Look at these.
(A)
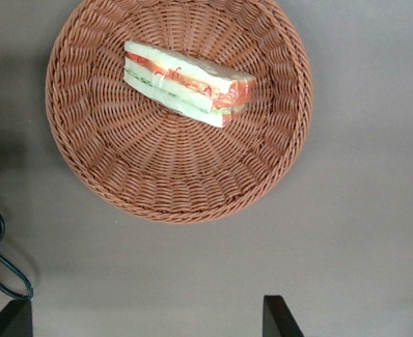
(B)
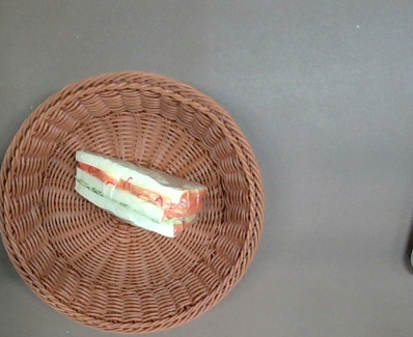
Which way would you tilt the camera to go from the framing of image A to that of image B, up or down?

Up.

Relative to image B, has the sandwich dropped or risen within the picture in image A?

Risen.

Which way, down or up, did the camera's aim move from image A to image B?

Up.

